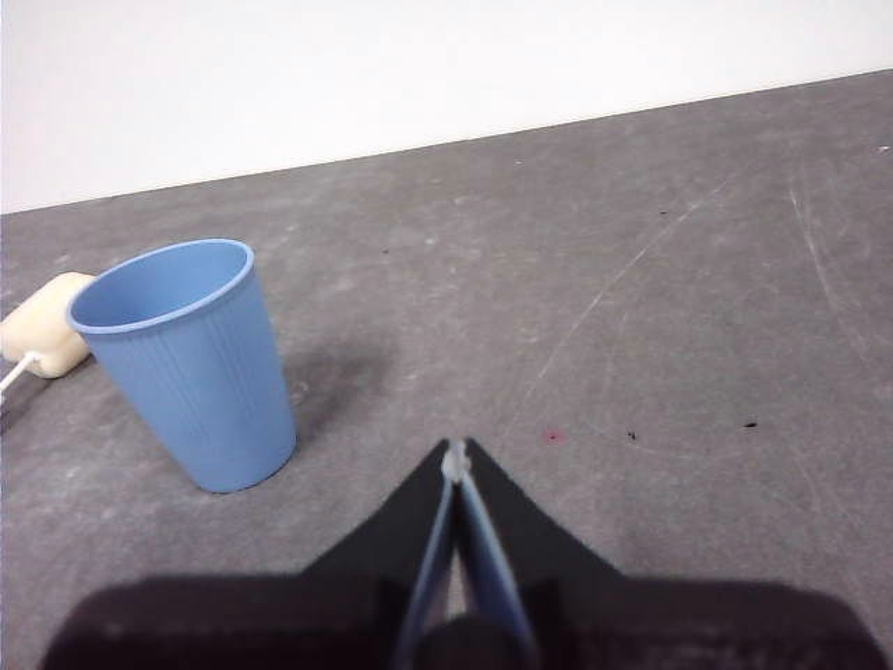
1. How much is the width of the cup (centimetres)? Roughly is fine. Answer in a sentence.
Measured across, the cup comes to 7 centimeters.
2. Give the depth of the cup relative to the camera. I need it in centimetres. Roughly is fine. Answer in a sentence.
Measured from the camera, the cup is 25 centimeters away.
